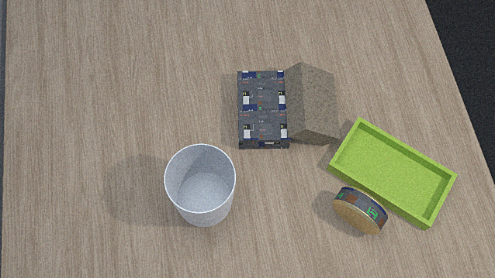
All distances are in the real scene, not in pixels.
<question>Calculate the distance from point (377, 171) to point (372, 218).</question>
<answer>126 millimeters</answer>
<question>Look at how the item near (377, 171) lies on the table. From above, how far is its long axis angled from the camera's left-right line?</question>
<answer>34 deg</answer>
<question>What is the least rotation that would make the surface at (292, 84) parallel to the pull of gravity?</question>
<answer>37 deg</answer>
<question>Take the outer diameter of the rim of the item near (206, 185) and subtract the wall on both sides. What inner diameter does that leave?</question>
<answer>101 millimeters</answer>
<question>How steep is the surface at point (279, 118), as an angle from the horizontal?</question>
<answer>0 deg</answer>
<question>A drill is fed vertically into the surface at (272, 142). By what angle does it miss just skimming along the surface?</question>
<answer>2 deg</answer>
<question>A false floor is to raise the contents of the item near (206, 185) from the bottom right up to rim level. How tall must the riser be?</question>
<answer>123 millimeters</answer>
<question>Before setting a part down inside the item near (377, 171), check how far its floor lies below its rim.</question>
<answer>25 millimeters</answer>
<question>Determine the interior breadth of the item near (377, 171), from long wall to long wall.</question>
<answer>90 millimeters</answer>
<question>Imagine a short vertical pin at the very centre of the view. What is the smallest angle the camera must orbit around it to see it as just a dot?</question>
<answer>20 deg</answer>
